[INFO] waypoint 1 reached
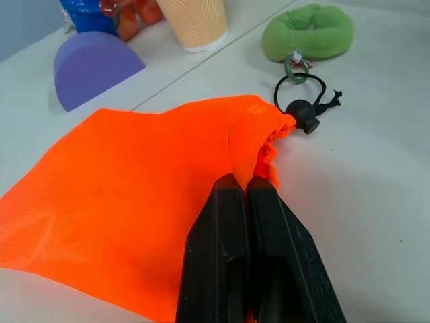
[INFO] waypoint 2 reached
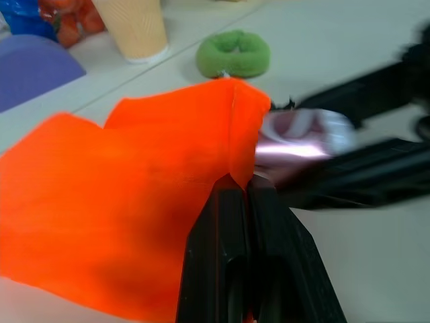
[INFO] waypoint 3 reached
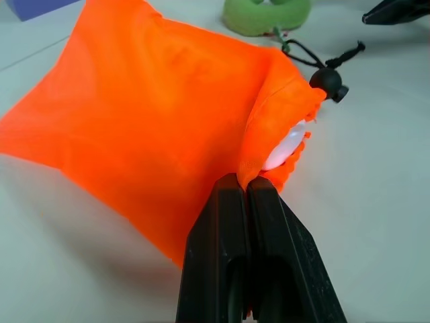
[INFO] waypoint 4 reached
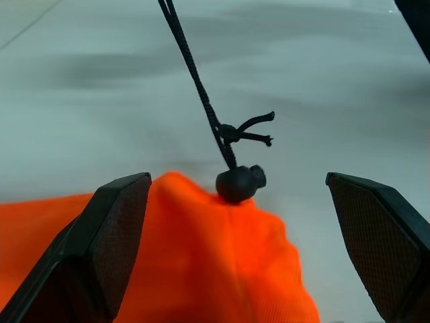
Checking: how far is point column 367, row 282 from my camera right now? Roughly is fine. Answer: 0.08 metres
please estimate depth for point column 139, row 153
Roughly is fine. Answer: 0.16 metres
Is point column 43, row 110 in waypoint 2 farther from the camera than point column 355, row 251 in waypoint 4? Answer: yes
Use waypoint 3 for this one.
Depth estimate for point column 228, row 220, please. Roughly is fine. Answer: 0.07 metres
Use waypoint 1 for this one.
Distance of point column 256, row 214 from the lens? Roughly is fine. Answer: 0.07 metres
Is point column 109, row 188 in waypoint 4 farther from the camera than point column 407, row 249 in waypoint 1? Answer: no
